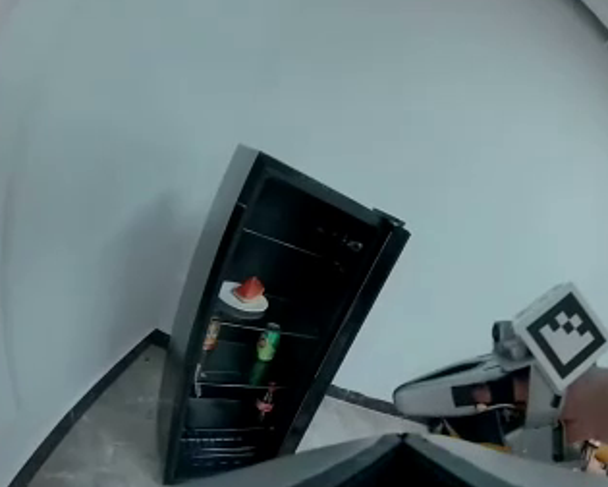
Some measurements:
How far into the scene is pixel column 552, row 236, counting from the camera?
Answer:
Estimated at 47.7 inches.
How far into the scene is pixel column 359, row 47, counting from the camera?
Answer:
Estimated at 45.4 inches.
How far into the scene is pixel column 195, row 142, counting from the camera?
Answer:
Estimated at 48.2 inches.
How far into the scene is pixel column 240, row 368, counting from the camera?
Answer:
Estimated at 37.5 inches.
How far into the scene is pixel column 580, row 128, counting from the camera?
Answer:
Estimated at 42.7 inches.
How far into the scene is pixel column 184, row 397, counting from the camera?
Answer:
Estimated at 27.3 inches.
